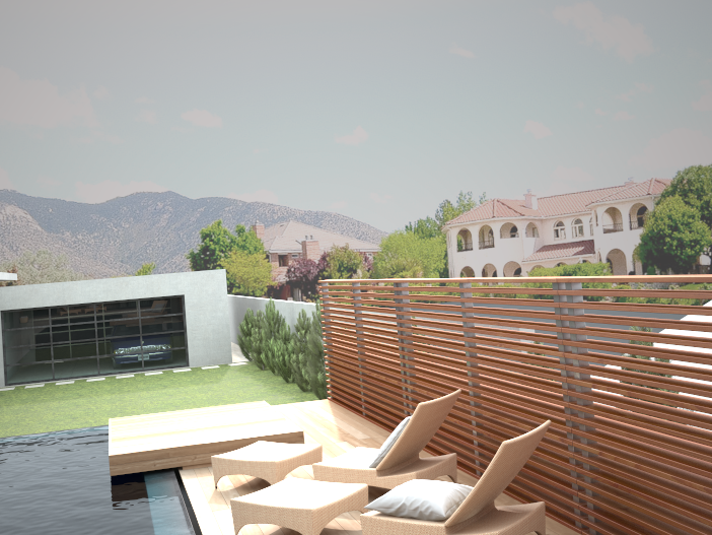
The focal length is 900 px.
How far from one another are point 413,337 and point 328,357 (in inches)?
152

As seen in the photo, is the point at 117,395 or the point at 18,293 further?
the point at 18,293

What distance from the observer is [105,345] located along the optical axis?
2584 centimetres

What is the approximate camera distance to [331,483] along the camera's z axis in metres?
7.03

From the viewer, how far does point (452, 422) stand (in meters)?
8.70

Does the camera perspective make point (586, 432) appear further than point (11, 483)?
No

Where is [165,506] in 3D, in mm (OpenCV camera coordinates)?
(-1654, 2065, 7888)

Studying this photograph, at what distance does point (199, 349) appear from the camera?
26.4m

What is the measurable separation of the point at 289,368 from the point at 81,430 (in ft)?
27.9

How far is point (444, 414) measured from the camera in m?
7.64

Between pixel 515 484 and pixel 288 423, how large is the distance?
3.44 metres

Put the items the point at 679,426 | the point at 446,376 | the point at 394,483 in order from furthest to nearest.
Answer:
1. the point at 446,376
2. the point at 394,483
3. the point at 679,426

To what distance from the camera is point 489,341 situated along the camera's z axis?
294 inches

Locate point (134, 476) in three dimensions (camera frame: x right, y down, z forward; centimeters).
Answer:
(-224, 211, 914)

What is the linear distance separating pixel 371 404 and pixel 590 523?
17.4 ft

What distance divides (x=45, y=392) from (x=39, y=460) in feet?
43.4

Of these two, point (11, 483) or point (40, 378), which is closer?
point (11, 483)

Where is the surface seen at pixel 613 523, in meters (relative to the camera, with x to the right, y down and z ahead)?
(1.62, 1.61, 5.86)

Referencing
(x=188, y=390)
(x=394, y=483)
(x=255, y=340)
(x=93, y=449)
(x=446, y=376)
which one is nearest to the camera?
(x=394, y=483)

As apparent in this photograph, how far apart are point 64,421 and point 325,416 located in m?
7.67

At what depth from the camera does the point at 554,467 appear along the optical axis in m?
6.66

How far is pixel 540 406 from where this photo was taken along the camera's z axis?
6.73 metres

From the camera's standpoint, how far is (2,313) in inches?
987
